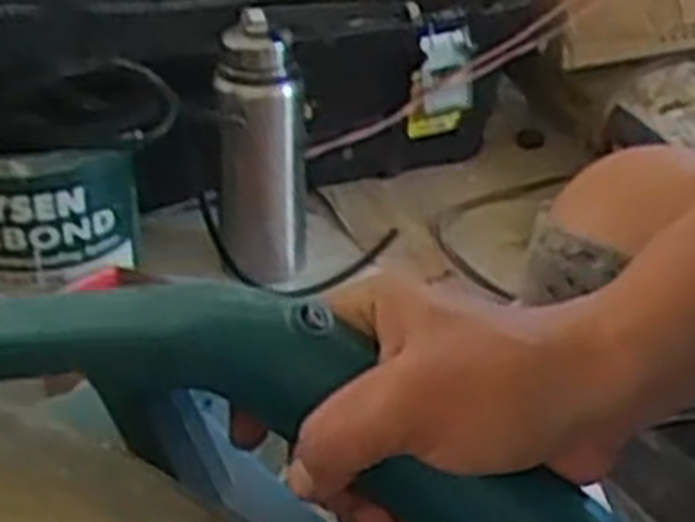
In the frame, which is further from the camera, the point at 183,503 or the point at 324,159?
the point at 324,159

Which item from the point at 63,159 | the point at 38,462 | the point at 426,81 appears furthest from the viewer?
the point at 426,81

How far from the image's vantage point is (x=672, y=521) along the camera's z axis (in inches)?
19.76

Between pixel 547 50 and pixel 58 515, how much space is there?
1.127 m

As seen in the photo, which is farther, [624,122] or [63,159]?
[624,122]

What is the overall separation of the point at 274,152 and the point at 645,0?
523 mm

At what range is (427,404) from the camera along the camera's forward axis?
352mm

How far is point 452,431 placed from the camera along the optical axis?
0.352 metres

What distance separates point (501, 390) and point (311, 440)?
0.060 metres

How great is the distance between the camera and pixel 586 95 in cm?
148.9

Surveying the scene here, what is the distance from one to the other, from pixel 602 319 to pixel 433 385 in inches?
2.18

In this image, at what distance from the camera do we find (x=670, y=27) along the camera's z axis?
55.40 inches

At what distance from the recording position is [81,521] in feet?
1.133

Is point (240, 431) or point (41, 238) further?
point (41, 238)

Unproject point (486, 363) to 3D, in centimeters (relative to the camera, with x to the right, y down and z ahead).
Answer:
(4.1, 3.0, 35.1)

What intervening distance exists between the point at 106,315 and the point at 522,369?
0.470ft

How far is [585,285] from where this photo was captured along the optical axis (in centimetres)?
50.5

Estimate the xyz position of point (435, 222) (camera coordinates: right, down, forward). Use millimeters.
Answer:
(96, -42, 1307)

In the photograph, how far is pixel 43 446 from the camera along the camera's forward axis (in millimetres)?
348

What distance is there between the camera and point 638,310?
0.354 metres

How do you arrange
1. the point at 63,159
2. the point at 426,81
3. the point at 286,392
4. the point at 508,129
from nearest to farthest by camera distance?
the point at 286,392
the point at 63,159
the point at 426,81
the point at 508,129

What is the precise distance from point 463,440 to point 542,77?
1147mm

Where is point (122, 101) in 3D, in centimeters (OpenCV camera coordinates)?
(-19.2, -13.7, 102.3)
